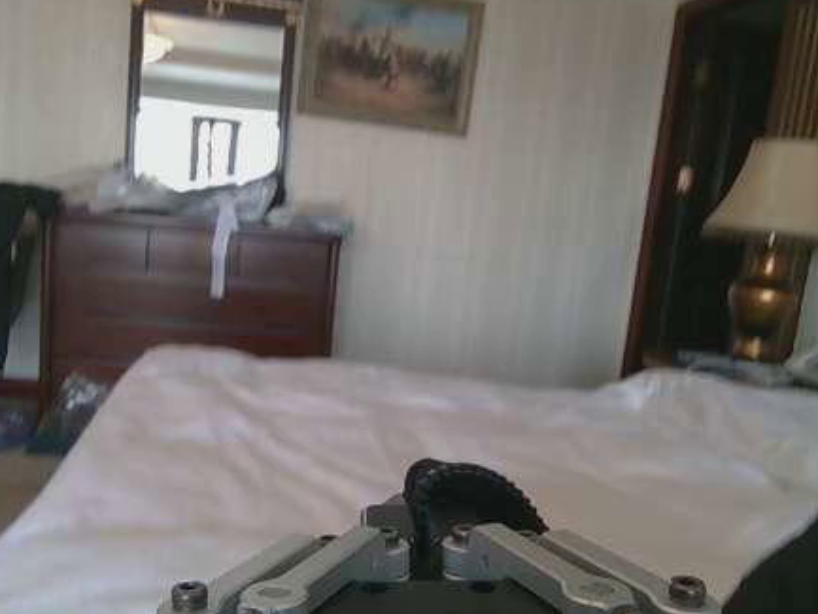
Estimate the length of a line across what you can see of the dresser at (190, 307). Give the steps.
Real size ≈ 113.4 cm
Opposite edges: (46, 300), (333, 314)
Size in the image = sqrt((333 - 46)^2 + (314 - 300)^2) = 287 px
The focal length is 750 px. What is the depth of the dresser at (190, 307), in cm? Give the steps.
Depth = focal length * real size / size in the image = 750 * 113.4 / 287 = 296.3 cm
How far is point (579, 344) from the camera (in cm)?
376.8
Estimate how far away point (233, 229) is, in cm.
293.0
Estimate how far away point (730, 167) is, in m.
3.480
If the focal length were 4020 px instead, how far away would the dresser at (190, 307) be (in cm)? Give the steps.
Depth = focal length * real size / size in the image = 4020 * 113.4 / 287 = 1588.4 cm
